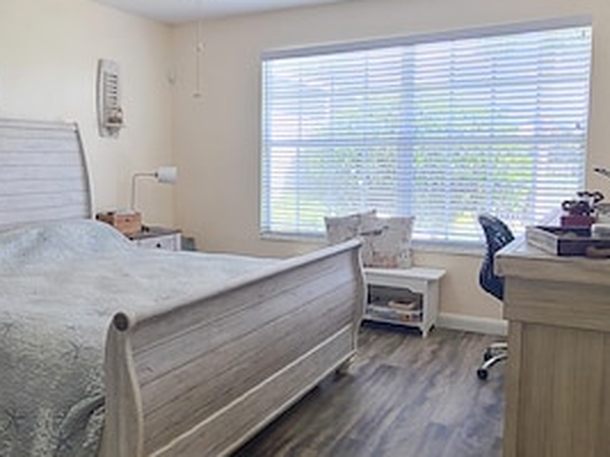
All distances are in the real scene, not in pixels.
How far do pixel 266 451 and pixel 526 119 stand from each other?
2.84m

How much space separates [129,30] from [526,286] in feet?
13.7

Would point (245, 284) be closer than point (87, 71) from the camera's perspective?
Yes

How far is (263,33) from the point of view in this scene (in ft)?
16.2

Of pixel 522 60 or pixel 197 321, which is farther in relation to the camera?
pixel 522 60

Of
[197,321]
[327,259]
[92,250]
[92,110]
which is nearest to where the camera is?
[197,321]

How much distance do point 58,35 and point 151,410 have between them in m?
3.22

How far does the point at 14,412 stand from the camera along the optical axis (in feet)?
6.16

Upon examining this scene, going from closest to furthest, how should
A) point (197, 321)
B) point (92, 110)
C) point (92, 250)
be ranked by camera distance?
point (197, 321)
point (92, 250)
point (92, 110)

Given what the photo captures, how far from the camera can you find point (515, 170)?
171 inches

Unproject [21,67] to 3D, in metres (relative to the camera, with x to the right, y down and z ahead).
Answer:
(-1.86, -1.05, 3.83)

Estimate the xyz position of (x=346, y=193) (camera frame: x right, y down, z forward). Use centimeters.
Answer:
(29, -28, 488)

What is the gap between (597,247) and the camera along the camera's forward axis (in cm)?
143

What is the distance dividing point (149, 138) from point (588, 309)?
4.24 metres

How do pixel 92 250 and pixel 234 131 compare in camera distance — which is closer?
pixel 92 250

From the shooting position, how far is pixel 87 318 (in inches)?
86.2

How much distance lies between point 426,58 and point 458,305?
175 cm

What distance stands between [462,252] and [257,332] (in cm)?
241

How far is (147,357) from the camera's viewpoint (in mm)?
1797

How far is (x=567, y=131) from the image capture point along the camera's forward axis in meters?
4.19

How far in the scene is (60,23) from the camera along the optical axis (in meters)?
4.12

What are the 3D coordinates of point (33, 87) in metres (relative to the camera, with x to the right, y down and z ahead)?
(-1.82, -0.94, 3.92)

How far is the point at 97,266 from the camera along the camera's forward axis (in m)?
3.29
